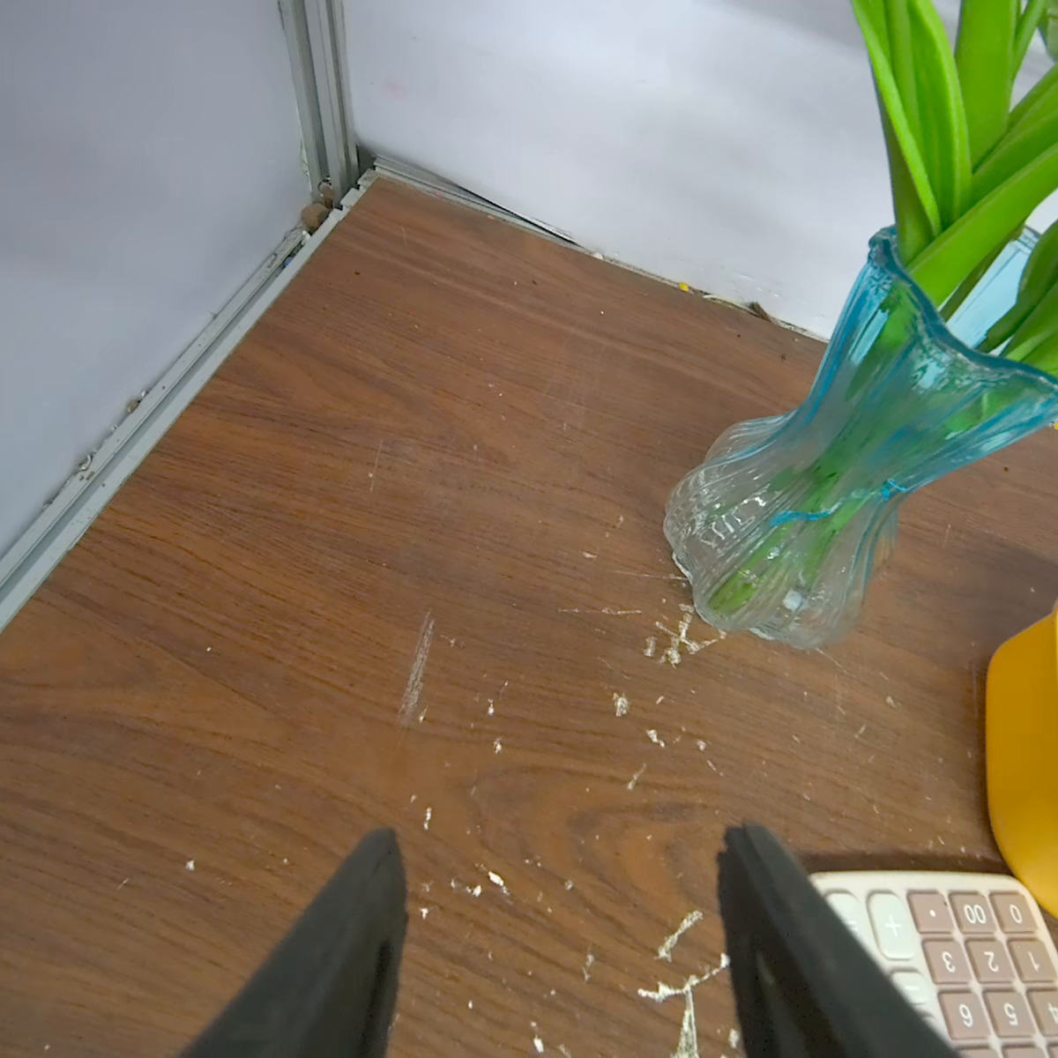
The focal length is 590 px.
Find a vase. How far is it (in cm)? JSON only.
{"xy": [782, 516], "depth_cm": 27.3}
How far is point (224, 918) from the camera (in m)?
0.236
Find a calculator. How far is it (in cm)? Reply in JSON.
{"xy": [952, 931], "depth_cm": 26.3}
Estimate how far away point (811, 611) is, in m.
0.296
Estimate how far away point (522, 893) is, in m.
0.257
